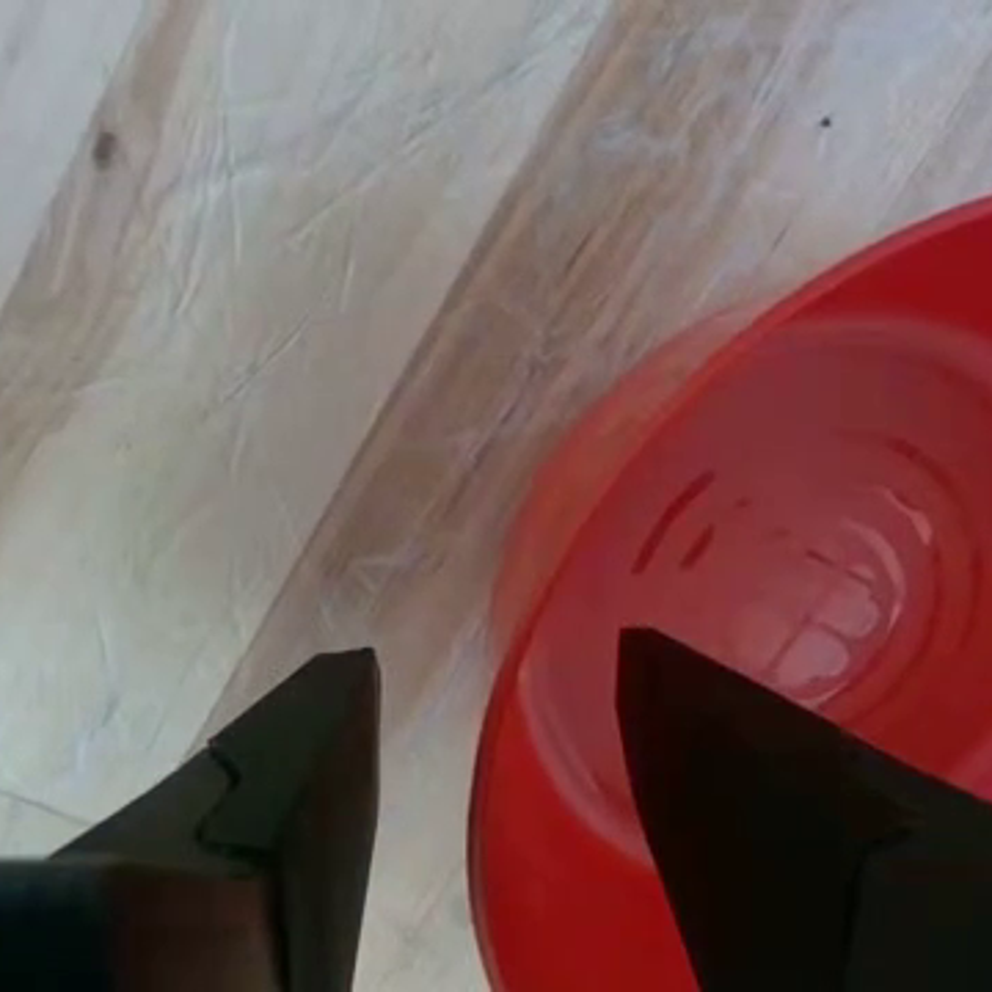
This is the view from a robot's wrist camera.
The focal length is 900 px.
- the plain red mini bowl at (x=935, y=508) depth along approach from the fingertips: 0.025m.
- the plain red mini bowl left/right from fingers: 0.067m right.
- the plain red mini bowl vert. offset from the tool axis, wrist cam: 0.011m up.
